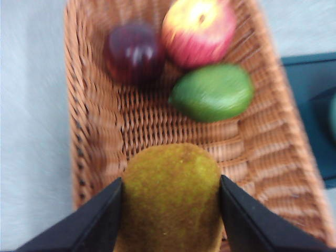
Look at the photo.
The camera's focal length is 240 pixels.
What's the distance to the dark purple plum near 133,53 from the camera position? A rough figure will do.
About 21 cm.

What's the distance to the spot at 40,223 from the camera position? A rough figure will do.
About 22 cm.

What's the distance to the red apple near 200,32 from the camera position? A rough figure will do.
About 22 cm.

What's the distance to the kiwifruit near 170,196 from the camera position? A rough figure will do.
About 10 cm.

